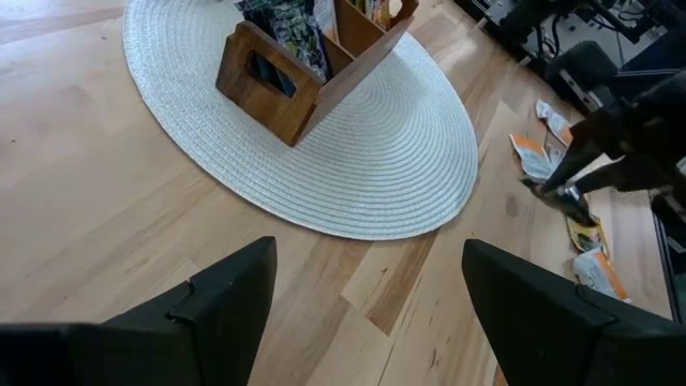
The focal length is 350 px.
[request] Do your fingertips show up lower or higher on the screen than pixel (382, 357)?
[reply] higher
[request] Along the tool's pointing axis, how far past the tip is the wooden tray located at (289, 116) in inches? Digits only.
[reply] 6.9
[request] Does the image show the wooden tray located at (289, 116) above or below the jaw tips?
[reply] above
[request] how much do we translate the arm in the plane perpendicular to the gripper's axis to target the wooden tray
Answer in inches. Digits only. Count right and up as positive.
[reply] [-2.1, 0.9]
